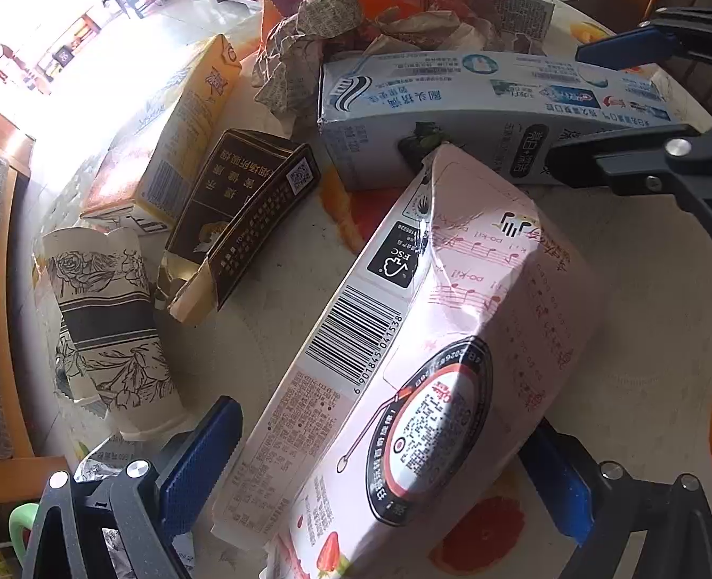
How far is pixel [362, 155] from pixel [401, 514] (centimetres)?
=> Straight line: 12.0 centimetres.
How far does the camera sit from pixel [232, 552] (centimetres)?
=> Roughly 11.3 centimetres.
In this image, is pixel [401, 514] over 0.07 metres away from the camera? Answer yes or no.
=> No.
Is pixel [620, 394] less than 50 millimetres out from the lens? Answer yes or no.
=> No.
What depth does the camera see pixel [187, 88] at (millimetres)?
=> I'd say 150 millimetres.
